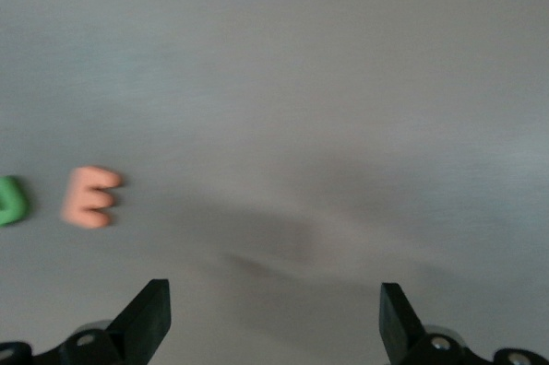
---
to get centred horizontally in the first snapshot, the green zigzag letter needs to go right.
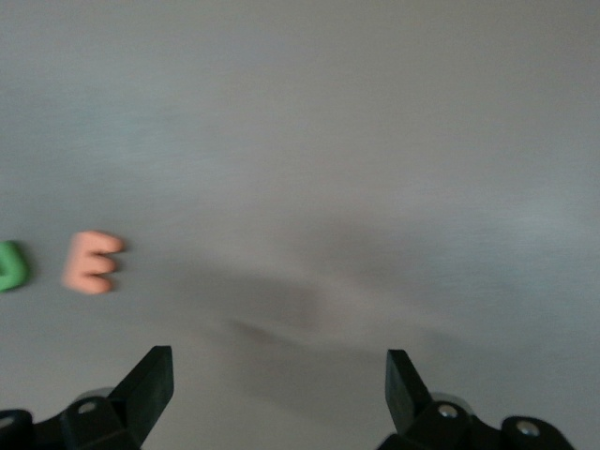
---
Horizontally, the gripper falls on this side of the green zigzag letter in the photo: right
